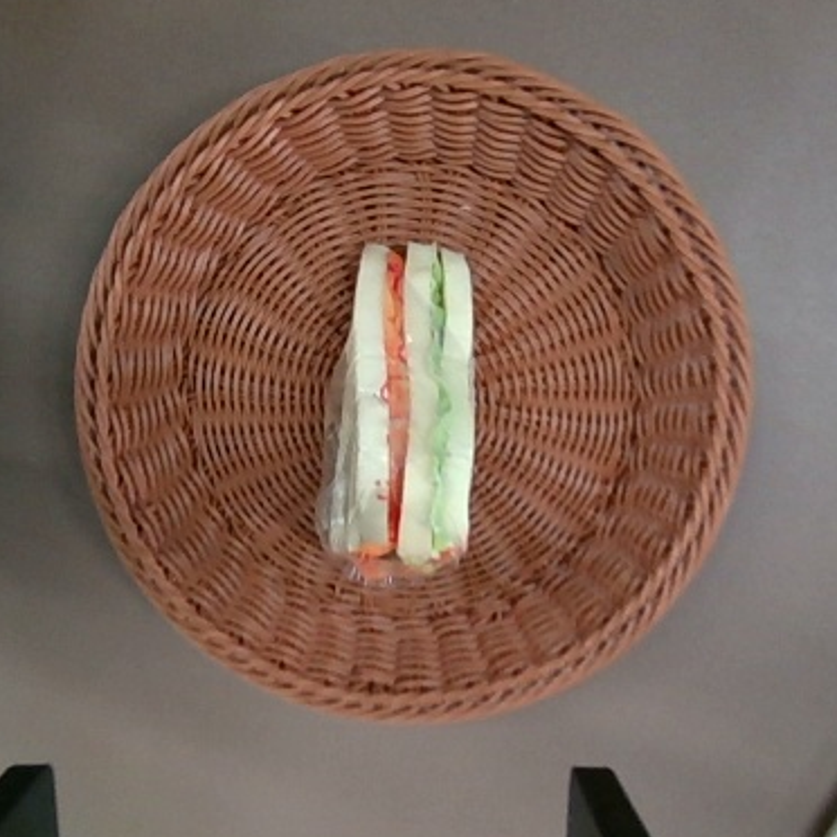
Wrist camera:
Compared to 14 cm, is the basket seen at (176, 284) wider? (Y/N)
Y
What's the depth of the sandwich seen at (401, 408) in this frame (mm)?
The range from the camera to the sandwich seen at (401, 408) is 344 mm.
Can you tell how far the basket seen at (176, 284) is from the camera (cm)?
From where the picture was taken, the basket seen at (176, 284) is about 39.9 cm away.
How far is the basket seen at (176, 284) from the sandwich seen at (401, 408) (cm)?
Measured in 3D, the distance from the basket seen at (176, 284) to the sandwich seen at (401, 408) is 13.2 cm.
